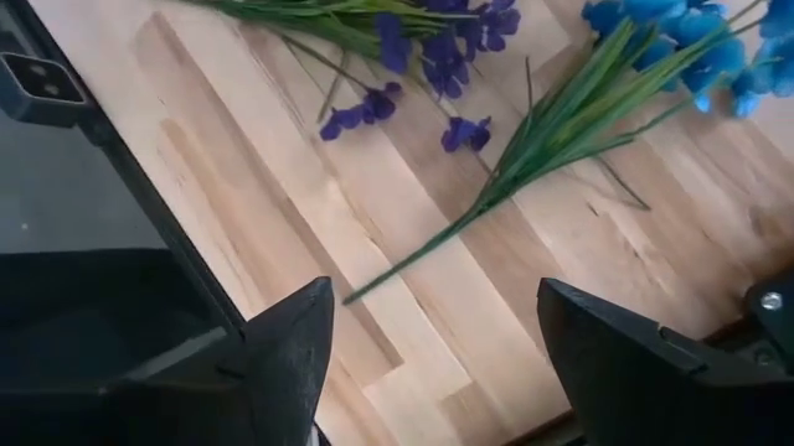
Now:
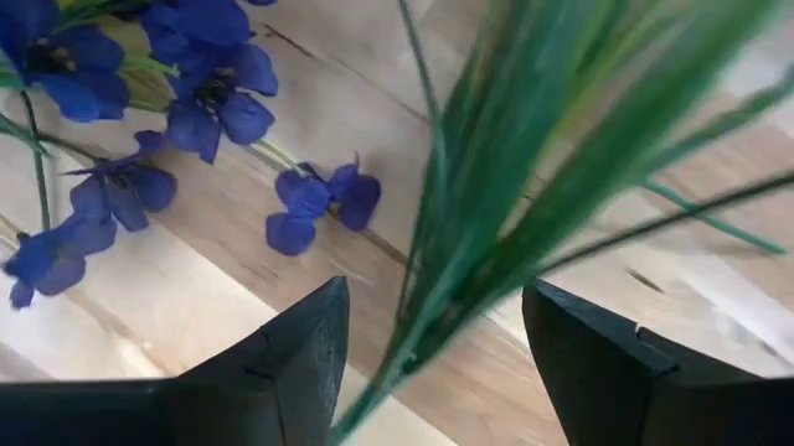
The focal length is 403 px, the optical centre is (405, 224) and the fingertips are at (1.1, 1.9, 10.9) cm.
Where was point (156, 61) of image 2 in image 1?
[426, 57]
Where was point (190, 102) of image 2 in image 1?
[440, 76]
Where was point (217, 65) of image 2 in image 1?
[449, 66]
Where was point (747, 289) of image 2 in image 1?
[633, 224]
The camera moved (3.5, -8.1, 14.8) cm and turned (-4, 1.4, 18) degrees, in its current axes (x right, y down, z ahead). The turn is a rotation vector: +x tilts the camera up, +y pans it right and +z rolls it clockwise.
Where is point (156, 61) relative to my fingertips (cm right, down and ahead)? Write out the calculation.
Match in image 1: (426, 57)
Lens distortion: small
With the camera's turn undone = (426, 57) rotated by (4, -1.4, -18) degrees = (358, 27)
Shift in x = 358 − 156 = 202 px
Pixels from centre = 358 − 405 = -47 px
Depth = (focal length × move right − pixels from centre × move ahead) / shift = (403 × 3.5 − (-47) × 14.8) / 202 = (1410.5 − (-695.6)) / 202 = 2106.1 / 202 = 10.4 cm
Right of the camera = (x − centre x) × depth / focal length = (156 − 405) × 10.4 / 403 = -6.4 cm
Down from the camera = (y − centre y) × depth / focal length = (61 − 224) × 10.4 / 403 = -4.2 cm
From the fingertips = (right, down, depth) − fingertips = (-6.4, -4.2, 10.4) − (1.1, 1.9, 10.9) = (-7.5, -6.1, -0.5) cm
Between the fingers? no
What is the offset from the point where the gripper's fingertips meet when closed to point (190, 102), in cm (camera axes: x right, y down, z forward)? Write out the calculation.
Match in image 1: (440, 76)
Lens distortion: small
With the camera's turn undone = (440, 76) rotated by (4, -1.4, -18) degrees = (378, 42)
Shift in x = 378 − 190 = 188 px
Pixels from centre = 378 − 405 = -27 px
Depth = (focal length × move right − pixels from centre × move ahead) / shift = (403 × 3.5 − (-27) × 14.8) / 188 = (1410.5 − (-399.6)) / 188 = 1810.1 / 188 = 9.6 cm
Right of the camera = (x − centre x) × depth / focal length = (190 − 405) × 9.6 / 403 = -5.1 cm
Down from the camera = (y − centre y) × depth / focal length = (102 − 224) × 9.6 / 403 = -2.9 cm
From the fingertips = (right, down, depth) − fingertips = (-5.1, -2.9, 9.6) − (1.1, 1.9, 10.9) = (-6.2, -4.8, -1.3) cm
Between the fingers? no
